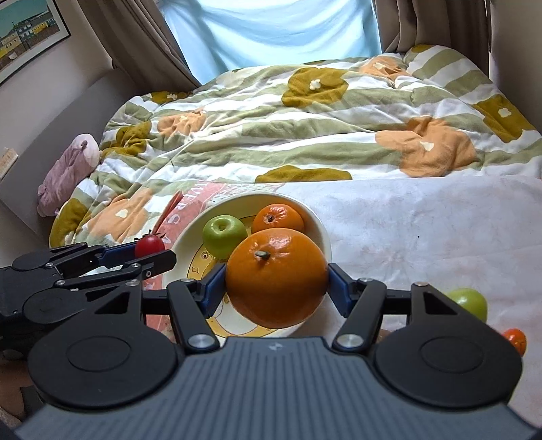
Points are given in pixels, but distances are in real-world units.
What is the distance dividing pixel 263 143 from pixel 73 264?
685 mm

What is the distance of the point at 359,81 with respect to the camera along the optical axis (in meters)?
0.737

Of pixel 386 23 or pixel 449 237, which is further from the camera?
pixel 386 23

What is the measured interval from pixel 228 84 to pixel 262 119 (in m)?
0.441

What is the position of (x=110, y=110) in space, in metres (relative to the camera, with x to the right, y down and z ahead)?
(-0.922, -0.556, 1.135)

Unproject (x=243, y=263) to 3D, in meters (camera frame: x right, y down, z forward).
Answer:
(-0.015, 0.027, 0.121)

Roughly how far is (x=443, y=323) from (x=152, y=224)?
0.769 meters

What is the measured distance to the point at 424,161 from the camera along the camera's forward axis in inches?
20.95

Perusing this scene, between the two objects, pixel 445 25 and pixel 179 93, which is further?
pixel 179 93

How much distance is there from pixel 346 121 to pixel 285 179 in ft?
0.950

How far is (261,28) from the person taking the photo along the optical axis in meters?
1.165

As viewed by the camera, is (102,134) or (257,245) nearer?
(257,245)

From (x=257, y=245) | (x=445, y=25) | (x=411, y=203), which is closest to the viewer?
(x=257, y=245)

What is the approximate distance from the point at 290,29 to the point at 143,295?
1.485 metres

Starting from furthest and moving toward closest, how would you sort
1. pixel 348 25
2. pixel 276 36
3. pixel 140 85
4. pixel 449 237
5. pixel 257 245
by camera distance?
pixel 140 85 → pixel 276 36 → pixel 348 25 → pixel 449 237 → pixel 257 245

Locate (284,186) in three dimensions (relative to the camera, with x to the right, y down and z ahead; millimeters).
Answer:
(17, -34, 394)

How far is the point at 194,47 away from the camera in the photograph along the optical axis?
1.293 m

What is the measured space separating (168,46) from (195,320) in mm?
1587

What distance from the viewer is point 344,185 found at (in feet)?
1.133

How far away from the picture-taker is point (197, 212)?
1.266 ft

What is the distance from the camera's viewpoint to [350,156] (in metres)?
0.610

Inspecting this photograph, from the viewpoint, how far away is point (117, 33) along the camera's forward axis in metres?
1.017

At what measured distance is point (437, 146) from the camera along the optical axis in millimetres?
539
